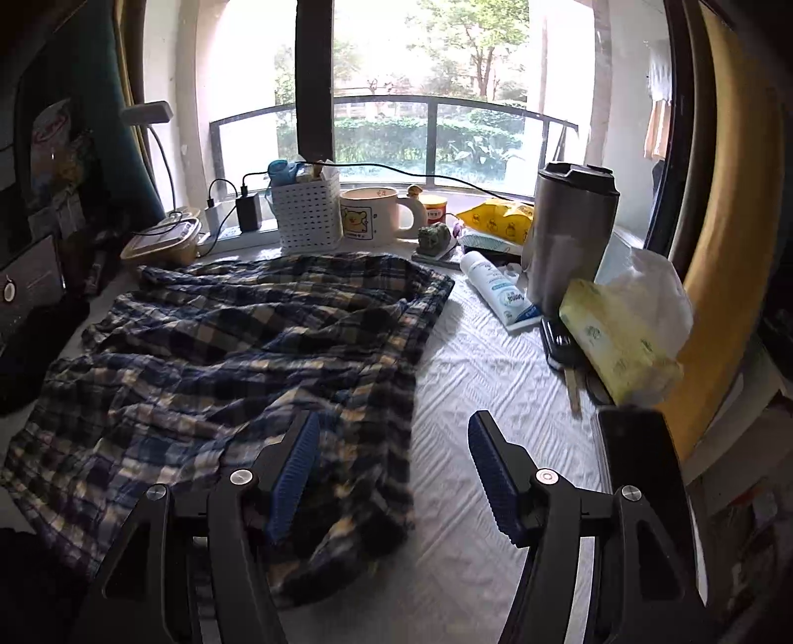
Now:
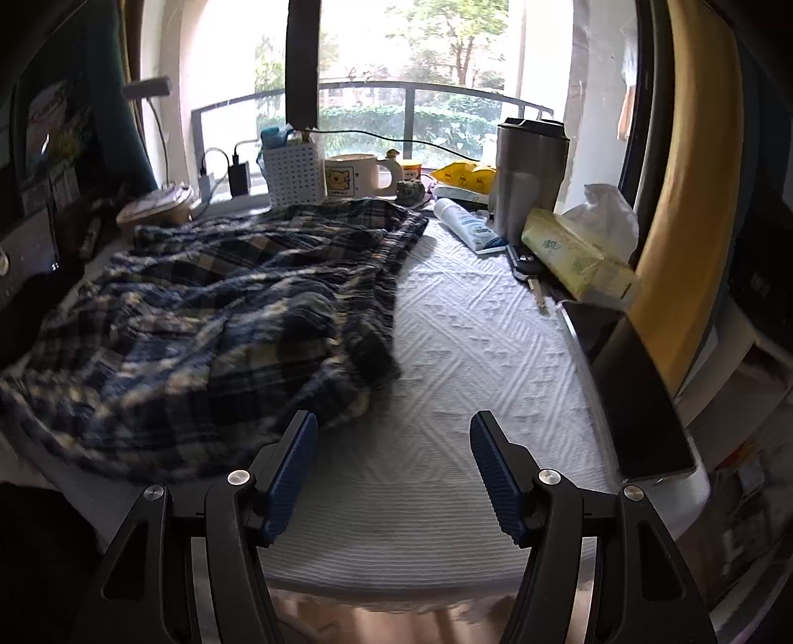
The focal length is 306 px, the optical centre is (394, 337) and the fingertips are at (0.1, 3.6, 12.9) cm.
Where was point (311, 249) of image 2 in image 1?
[319, 328]
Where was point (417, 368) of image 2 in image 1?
[432, 503]
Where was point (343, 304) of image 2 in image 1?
[353, 432]
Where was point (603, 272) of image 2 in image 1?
[647, 376]
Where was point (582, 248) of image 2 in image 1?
[628, 347]
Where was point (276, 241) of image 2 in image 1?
[280, 314]
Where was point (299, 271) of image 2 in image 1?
[305, 362]
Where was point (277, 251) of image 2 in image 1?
[282, 327]
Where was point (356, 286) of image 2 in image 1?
[368, 399]
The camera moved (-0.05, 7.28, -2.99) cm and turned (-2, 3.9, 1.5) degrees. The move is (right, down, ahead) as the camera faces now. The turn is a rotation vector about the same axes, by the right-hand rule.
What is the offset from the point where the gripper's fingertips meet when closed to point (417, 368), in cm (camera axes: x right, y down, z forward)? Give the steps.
In image 1: (432, 503)
Lens distortion: too large to triangulate
Estimated depth ≈ 19.8 cm
Right of the camera = (x - centre x) * depth / focal length = (417 - 394) * 19.8 / 306 = 1.5 cm
Down from the camera = (y - centre y) * depth / focal length = (368 - 337) * 19.8 / 306 = 2.0 cm
Offset = (right, down, depth) - fingertips = (1.5, 2.0, 19.8) - (0.1, 3.6, 12.9) = (1.4, -1.6, 6.9) cm
Would closing now pinch that exact spot? no
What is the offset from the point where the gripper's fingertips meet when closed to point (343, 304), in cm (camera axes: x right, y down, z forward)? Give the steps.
In image 1: (353, 432)
Lens distortion: small
Corrected for the turn = (353, 432) rotated by (2, -3.9, -1.5) degrees = (334, 423)
Shift in y = 423 - 304 = 119 px
Pixels from centre = 423 - 337 = 86 px
Depth = (focal length * move down - pixels from centre * move ahead) / shift = (306 * 7.28 - 86 * (-2.99)) / 119 = (2227.68 - (-257.14)) / 119 = 2484.82 / 119 = 20.9 cm
Right of the camera = (x - centre x) * depth / focal length = (343 - 394) * 20.9 / 306 = -3.5 cm
Down from the camera = (y - centre y) * depth / focal length = (304 - 337) * 20.9 / 306 = -2.3 cm
Offset = (right, down, depth) - fingertips = (-3.5, -2.3, 20.9) - (0.1, 3.6, 12.9) = (-3.6, -5.9, 8.0) cm
Would closing now pinch that exact spot? no
